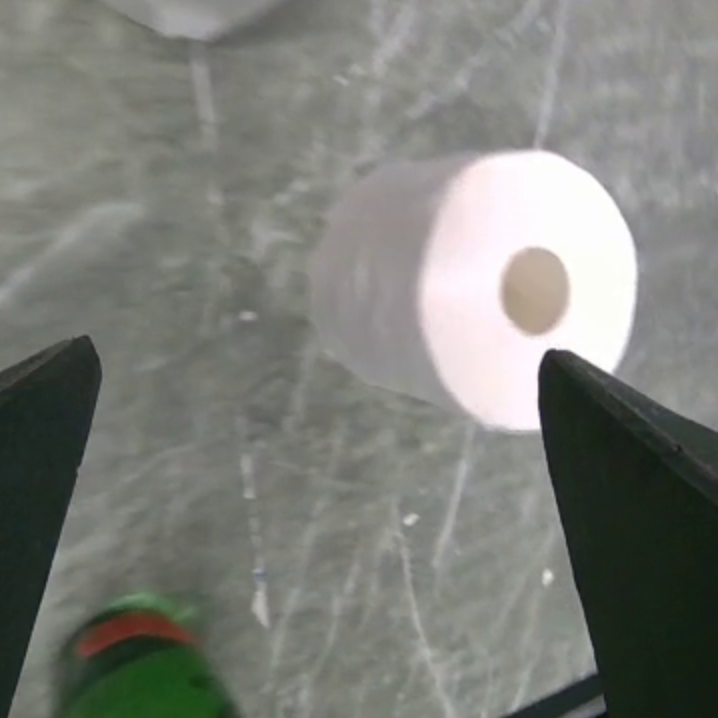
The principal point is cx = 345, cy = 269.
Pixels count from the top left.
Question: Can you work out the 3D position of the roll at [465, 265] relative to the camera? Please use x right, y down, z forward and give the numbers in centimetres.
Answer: (4.5, -0.2, 29.3)

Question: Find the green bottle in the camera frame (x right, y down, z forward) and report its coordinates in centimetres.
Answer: (-7.5, 15.0, 28.1)

